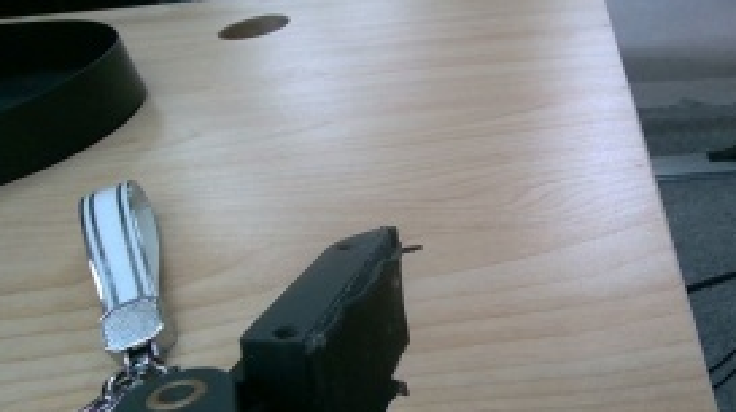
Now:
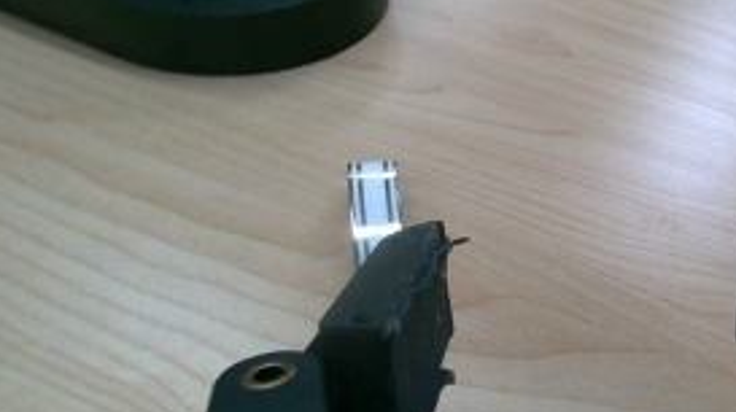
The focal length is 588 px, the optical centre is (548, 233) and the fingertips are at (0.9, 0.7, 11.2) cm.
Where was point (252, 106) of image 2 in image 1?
[0, 205]
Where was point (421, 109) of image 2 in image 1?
[181, 152]
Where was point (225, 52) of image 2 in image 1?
out of view
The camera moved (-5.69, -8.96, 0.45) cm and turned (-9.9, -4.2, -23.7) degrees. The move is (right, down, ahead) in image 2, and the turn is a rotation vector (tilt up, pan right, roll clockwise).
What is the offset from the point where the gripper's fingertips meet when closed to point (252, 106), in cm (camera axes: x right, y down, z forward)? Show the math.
Match in image 1: (0, 205)
Lens distortion: small
With the camera's turn undone = (0, 205) rotated by (9.9, 4.2, 23.7) degrees = (124, -102)
Shift in y = -102 - 106 = -208 px
Pixels from centre = -102 - 233 = -335 px
Depth = (focal length * move down - pixels from centre * move ahead) / shift = (588 * (-8.96) - (-335) * 0.45) / (-208) = (-5268.48 - (-150.75)) / (-208) = -5117.73 / (-208) = 24.6 cm
Right of the camera = (x - centre x) * depth / focal length = (252 - 548) * 24.6 / 588 = -12.4 cm
Down from the camera = (y - centre y) * depth / focal length = (106 - 233) * 24.6 / 588 = -5.3 cm
Offset = (right, down, depth) - fingertips = (-12.4, -5.3, 24.6) - (0.9, 0.7, 11.2) = (-13.3, -6.0, 13.4) cm
Between the fingers? no
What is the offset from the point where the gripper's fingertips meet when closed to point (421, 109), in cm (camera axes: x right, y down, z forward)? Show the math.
Match in image 1: (181, 152)
Lens distortion: small
With the camera's turn undone = (181, 152) rotated by (9.9, 4.2, 23.7) degrees = (302, -85)
Shift in y = -85 - 109 = -194 px
Pixels from centre = -85 - 233 = -318 px
Depth = (focal length * move down - pixels from centre * move ahead) / shift = (588 * (-8.96) - (-318) * 0.45) / (-194) = (-5268.48 - (-143.1)) / (-194) = -5125.38 / (-194) = 26.4 cm
Right of the camera = (x - centre x) * depth / focal length = (421 - 548) * 26.4 / 588 = -5.7 cm
Down from the camera = (y - centre y) * depth / focal length = (109 - 233) * 26.4 / 588 = -5.6 cm
Offset = (right, down, depth) - fingertips = (-5.7, -5.6, 26.4) - (0.9, 0.7, 11.2) = (-6.6, -6.3, 15.2) cm
Between the fingers? no
